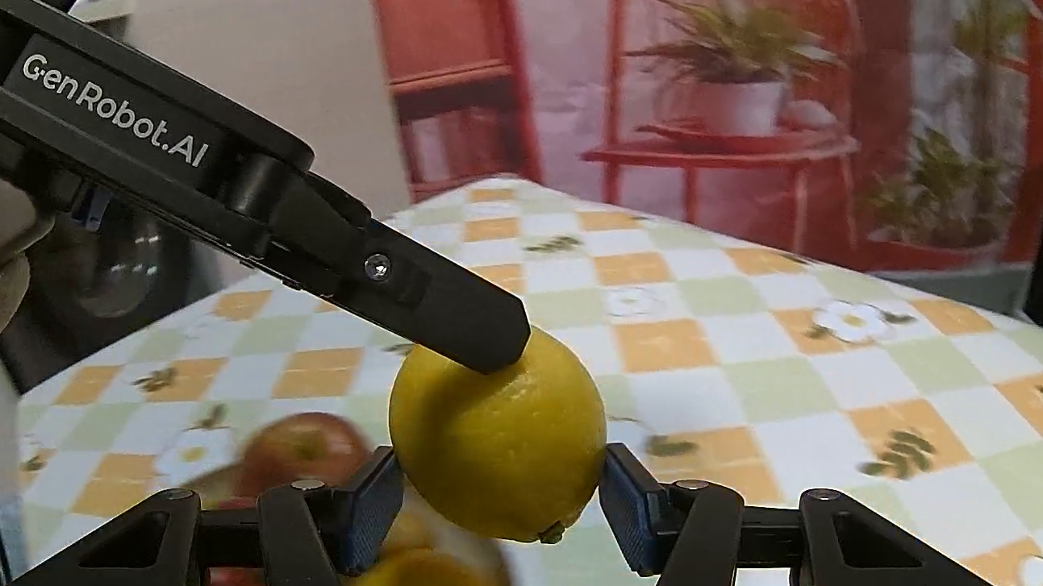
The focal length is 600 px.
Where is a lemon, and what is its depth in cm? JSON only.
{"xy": [503, 451], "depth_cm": 12.3}
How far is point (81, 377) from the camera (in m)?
0.411
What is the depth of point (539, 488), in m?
0.125
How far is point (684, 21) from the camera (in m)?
0.760
